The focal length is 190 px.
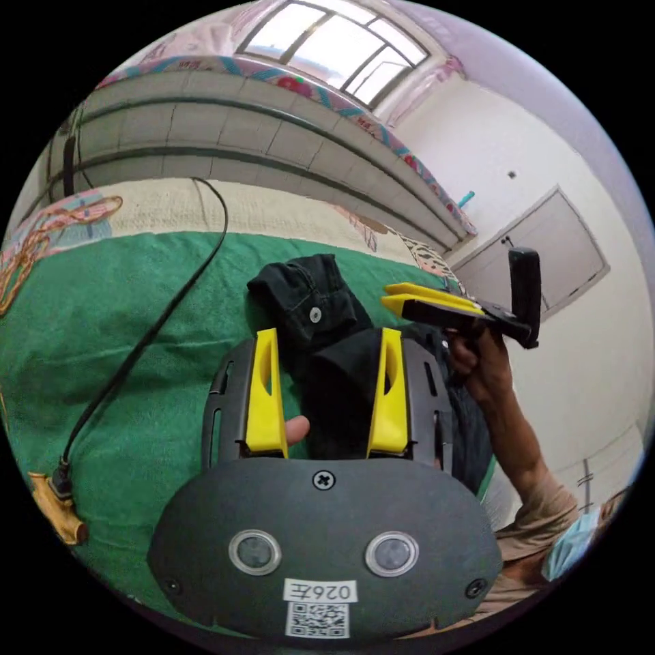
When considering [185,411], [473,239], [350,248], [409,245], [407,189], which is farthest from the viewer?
[473,239]

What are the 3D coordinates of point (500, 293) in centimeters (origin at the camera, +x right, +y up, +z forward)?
(224.3, 52.6, 192.9)

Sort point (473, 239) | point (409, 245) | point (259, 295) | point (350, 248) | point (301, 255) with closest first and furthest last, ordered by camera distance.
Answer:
point (259, 295), point (301, 255), point (350, 248), point (409, 245), point (473, 239)

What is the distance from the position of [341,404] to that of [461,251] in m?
3.008

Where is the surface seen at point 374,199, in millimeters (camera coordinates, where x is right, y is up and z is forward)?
(320, 993, 1204)

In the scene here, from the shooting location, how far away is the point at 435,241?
6.728ft

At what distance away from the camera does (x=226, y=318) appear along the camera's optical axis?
8.49 inches

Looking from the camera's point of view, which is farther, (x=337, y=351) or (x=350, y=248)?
(x=350, y=248)

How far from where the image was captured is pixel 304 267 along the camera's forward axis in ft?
0.862

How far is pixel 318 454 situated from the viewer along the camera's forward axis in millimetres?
201

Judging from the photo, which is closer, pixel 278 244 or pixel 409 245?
pixel 278 244

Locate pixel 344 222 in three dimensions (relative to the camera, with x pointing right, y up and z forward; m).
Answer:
(0.039, 0.349, 0.543)

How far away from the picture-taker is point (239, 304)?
23.1 cm

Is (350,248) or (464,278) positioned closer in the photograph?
(350,248)

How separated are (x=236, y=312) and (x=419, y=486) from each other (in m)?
0.247

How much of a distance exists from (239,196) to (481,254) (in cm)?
292.8

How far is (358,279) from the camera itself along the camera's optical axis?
1.297ft

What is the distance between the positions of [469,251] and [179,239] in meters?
3.076

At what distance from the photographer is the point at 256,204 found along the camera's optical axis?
0.370 metres

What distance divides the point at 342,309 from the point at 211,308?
0.566 feet

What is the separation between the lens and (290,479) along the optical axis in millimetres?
45

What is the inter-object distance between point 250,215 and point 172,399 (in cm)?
36.4

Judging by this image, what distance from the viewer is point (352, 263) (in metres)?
0.412
